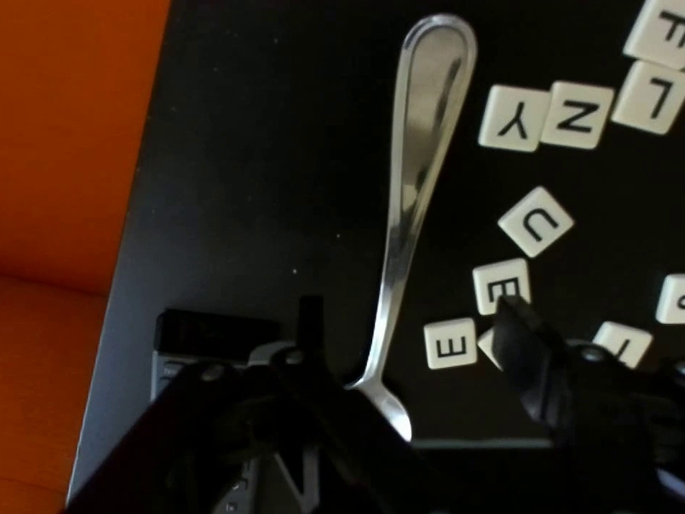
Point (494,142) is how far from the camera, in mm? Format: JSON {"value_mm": 164}
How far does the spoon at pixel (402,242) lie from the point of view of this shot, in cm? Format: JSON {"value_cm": 18}
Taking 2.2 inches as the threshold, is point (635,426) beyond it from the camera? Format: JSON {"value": true}
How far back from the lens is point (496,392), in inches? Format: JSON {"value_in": 8}
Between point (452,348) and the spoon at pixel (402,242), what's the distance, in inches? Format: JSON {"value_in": 2}
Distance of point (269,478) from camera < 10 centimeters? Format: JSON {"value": false}
